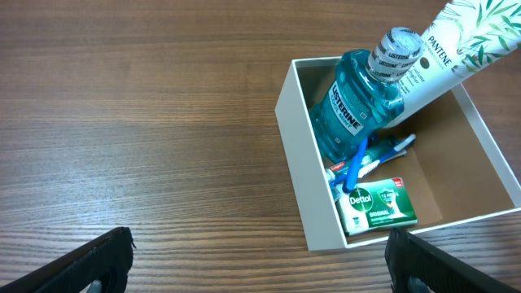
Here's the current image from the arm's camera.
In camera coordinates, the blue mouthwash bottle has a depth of 9.3in.
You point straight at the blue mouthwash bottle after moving 3.5in right and 0.1in up.
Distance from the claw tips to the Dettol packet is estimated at 9.4in.
